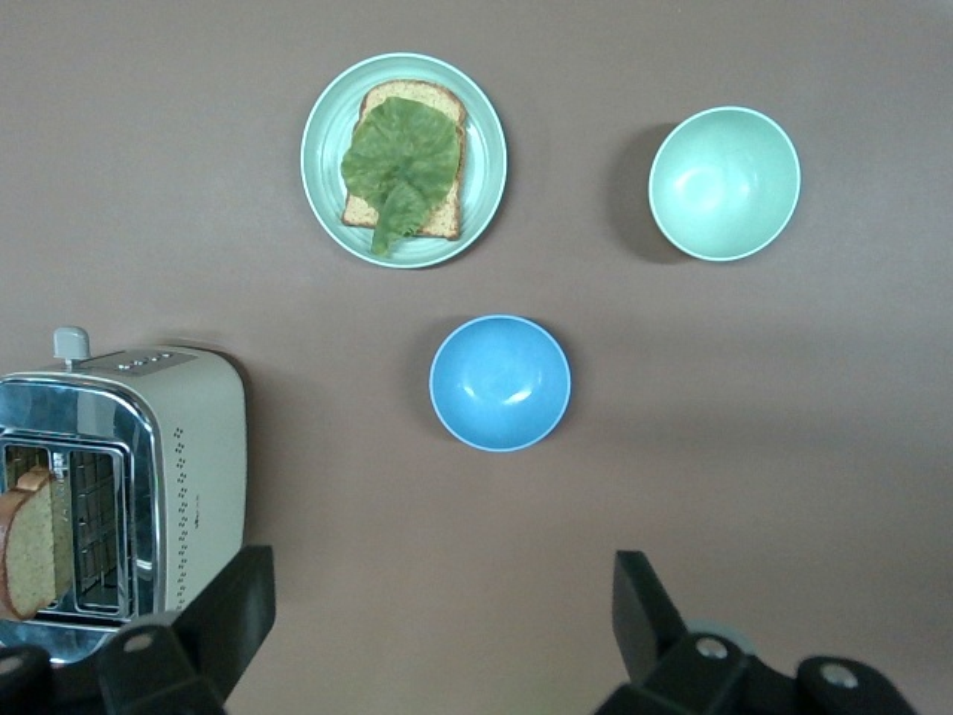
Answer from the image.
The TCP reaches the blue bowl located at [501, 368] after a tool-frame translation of 1.2 inches to the right, 0.7 inches up and 17.4 inches forward.
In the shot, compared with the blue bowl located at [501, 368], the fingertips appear lower.
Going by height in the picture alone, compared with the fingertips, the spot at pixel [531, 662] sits lower.
